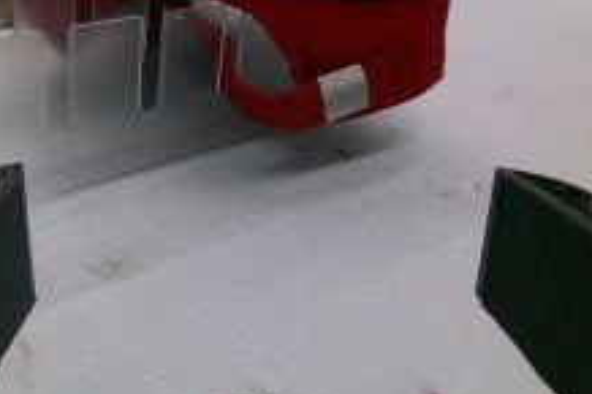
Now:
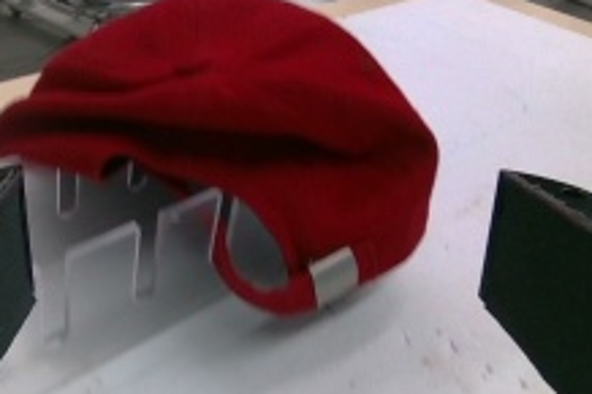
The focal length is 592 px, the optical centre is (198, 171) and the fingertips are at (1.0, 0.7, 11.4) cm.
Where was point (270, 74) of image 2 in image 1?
out of view
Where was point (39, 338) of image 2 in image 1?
[44, 142]
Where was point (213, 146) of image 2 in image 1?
out of view
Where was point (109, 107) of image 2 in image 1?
out of view
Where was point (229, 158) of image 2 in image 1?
out of view
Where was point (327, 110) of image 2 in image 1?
out of view
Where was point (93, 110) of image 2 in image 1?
out of view
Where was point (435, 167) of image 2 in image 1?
out of view
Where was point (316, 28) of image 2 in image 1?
out of view
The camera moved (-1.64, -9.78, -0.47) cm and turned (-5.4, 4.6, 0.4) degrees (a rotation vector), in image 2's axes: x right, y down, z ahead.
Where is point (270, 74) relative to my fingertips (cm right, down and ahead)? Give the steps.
Match in image 1: out of view, so can't triangulate
Estimated depth ~ 23.3 cm
Right of the camera = (x - centre x) * depth / focal length = (270 - 198) * 23.3 / 592 = 2.8 cm
Down from the camera = (y - centre y) * depth / focal length = (74 - 171) * 23.3 / 592 = -3.8 cm
From the fingertips = (right, down, depth) - fingertips = (2.8, -3.8, 23.3) - (1.0, 0.7, 11.4) = (1.8, -4.5, 11.9) cm
Would the fingertips close on that exact spot? no
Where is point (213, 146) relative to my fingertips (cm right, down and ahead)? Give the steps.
Match in image 1: out of view, so can't triangulate
Estimated depth ~ 23.6 cm
Right of the camera = (x - centre x) * depth / focal length = (213 - 198) * 23.6 / 592 = 0.6 cm
Down from the camera = (y - centre y) * depth / focal length = (146 - 171) * 23.6 / 592 = -1.0 cm
From the fingertips = (right, down, depth) - fingertips = (0.6, -1.0, 23.6) - (1.0, 0.7, 11.4) = (-0.4, -1.7, 12.2) cm
Would the fingertips close on that exact spot? no
